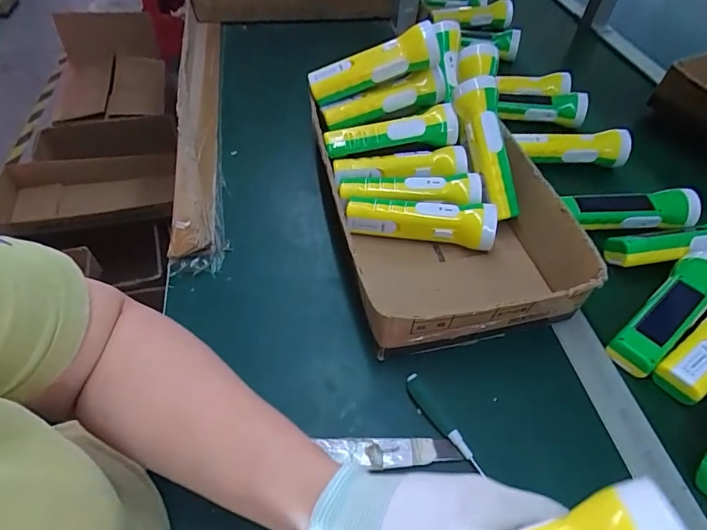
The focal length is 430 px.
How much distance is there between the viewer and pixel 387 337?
0.39 meters

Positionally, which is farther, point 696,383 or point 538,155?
point 538,155

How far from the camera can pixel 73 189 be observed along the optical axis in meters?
1.24

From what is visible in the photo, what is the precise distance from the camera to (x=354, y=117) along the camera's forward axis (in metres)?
0.57

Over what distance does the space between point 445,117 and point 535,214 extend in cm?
16.6

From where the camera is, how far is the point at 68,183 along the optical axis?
123.5 cm

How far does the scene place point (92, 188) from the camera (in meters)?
1.25

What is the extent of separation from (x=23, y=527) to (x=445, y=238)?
16.70 inches

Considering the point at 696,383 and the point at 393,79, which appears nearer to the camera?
the point at 696,383

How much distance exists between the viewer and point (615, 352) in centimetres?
43.2

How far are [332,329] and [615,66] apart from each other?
1051 mm

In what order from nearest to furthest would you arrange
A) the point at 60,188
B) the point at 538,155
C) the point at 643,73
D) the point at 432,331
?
the point at 432,331, the point at 538,155, the point at 643,73, the point at 60,188

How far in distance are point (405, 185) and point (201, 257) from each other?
253mm

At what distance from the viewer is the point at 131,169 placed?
1261 mm

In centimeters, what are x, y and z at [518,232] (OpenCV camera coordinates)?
(19.6, -3.9, 51.4)

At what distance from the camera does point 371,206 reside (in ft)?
1.63

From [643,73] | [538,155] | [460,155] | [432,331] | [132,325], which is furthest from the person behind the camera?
[643,73]

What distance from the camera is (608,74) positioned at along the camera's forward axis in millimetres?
1063

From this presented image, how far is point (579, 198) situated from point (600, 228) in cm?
4.8

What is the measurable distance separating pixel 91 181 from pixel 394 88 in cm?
104.8

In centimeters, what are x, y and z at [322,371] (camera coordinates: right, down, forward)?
(-2.9, 10.2, 41.4)

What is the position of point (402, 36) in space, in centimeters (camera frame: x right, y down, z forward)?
(6.3, -29.0, 54.9)

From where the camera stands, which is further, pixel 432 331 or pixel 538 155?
pixel 538 155
